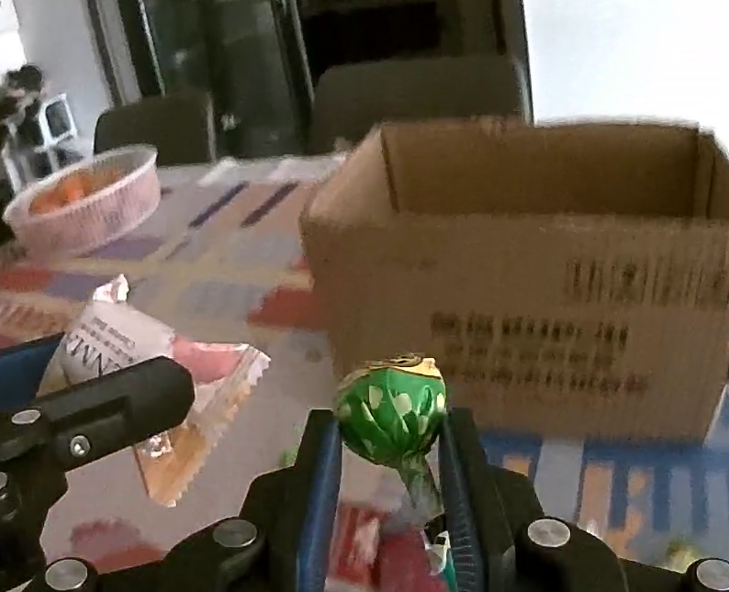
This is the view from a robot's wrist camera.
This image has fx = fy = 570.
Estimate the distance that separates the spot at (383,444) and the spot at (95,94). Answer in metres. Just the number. 2.333
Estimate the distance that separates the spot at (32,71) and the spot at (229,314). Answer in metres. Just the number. 2.157
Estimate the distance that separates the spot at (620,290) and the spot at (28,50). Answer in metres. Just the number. 2.612
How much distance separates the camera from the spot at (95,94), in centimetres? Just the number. 200.0
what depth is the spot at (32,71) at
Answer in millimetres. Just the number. 1959
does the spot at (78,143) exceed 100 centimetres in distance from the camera Yes
